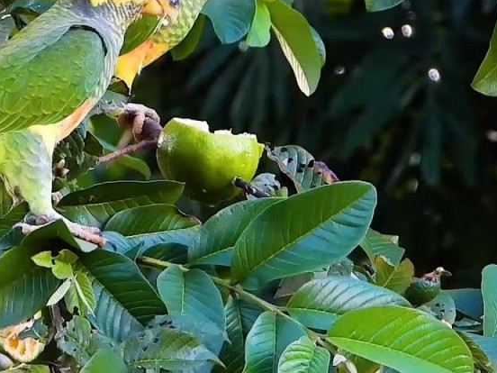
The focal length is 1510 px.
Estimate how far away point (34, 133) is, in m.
1.00
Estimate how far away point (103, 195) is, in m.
0.98
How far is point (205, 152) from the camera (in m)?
1.02
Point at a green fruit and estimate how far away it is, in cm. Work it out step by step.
Position in the image: (206, 159)
Edge pixels: (157, 147), (256, 170)
Size in the image = sqrt((256 - 157)**2 + (170 - 147)**2) = 102 px
Real size ~ 6.9 cm
Distance from the camera = focal length * real size / size in the image = 1510 * 6.9 / 102 = 102.1 cm
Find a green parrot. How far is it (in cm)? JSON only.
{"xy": [31, 89], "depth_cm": 99.2}
